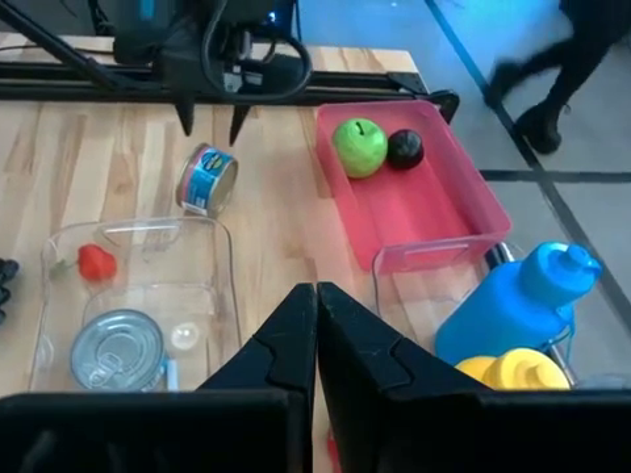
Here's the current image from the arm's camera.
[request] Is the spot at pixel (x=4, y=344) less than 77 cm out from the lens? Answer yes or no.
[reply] Yes
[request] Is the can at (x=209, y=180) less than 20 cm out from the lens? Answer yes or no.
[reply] No
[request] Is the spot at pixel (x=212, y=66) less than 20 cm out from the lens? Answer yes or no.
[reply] No
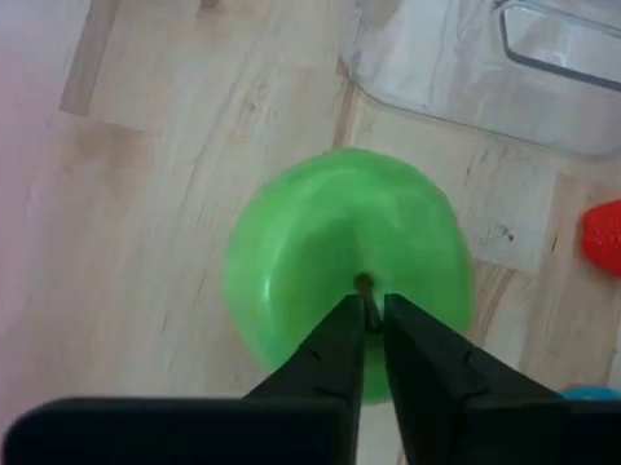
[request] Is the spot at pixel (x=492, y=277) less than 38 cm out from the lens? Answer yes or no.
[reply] Yes
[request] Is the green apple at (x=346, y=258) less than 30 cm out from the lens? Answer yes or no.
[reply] Yes
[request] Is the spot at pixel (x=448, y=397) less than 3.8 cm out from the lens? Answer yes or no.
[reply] No
